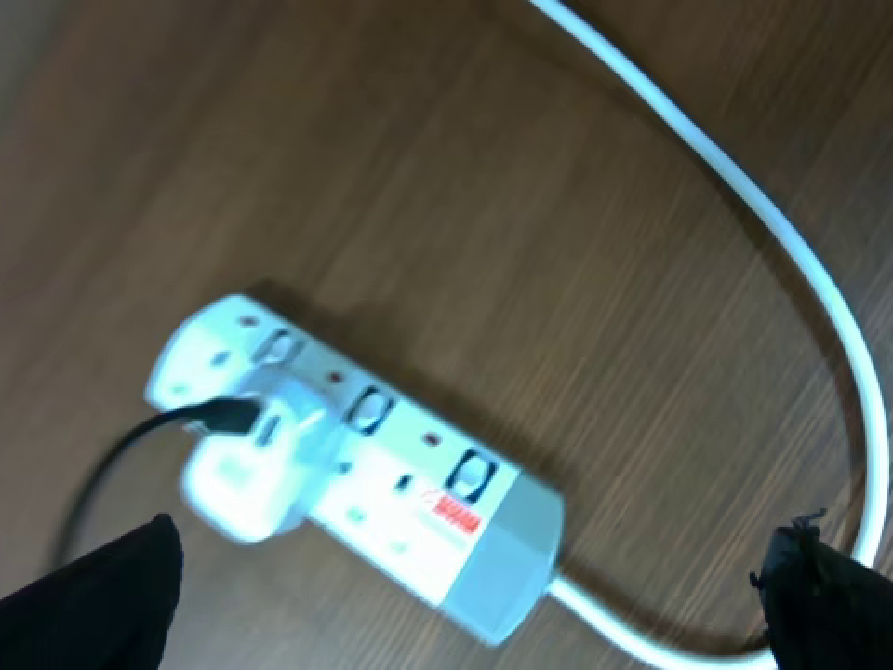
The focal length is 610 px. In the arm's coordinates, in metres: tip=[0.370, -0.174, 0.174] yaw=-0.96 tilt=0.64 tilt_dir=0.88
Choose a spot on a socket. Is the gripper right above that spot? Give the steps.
Socket: pixel (475, 581)
Spot straight below the gripper: (550, 487)
Error right in the picture: about -0.031 m
Error up in the picture: about -0.037 m
Picture right, in the arm's axes = (cos(yaw), sin(yaw)) = (cos(-0.96), sin(-0.96)) = (0.574, -0.819)
Picture up, in the arm's axes = (-sin(yaw), cos(yaw)) = (0.819, 0.574)
Move = error right * picture right + error up * picture up = -0.031 * (0.574, -0.819) + (-0.037) * (0.819, 0.574) = (-0.048, 0.004) m
New position = tip + move = (0.370, -0.174) + (-0.048, 0.004) = (0.322, -0.170) m
Length of the move = sqrt((-0.048)^2 + 0.004^2) = 0.048 m
Lined up (within 0.02 m)? 0.048 >= 0.02, so no
